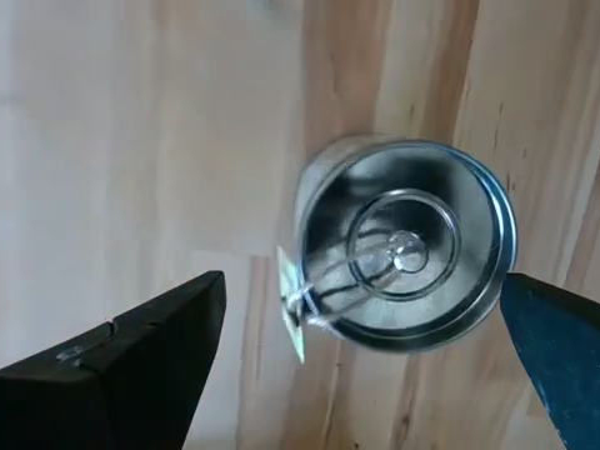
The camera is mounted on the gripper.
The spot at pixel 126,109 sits 8.3 in from the camera.
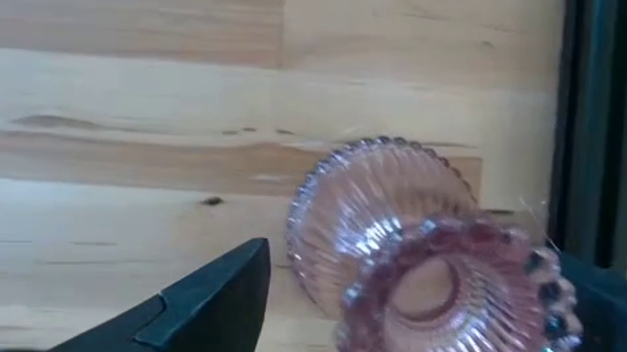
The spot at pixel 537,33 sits 5.7 in from the camera.
